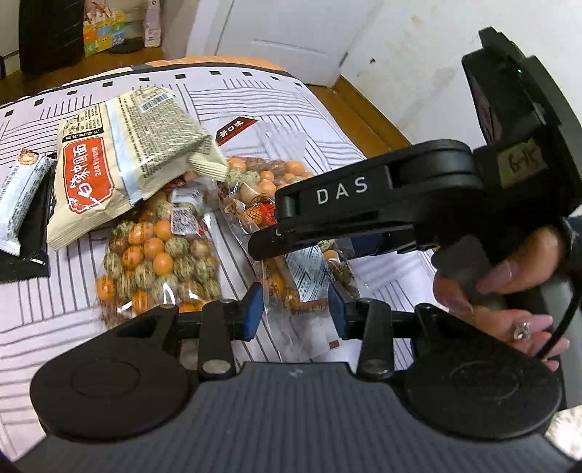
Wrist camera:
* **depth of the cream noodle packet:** 15.3 cm
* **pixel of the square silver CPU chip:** square silver CPU chip not visible
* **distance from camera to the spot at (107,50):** 99.0 cm
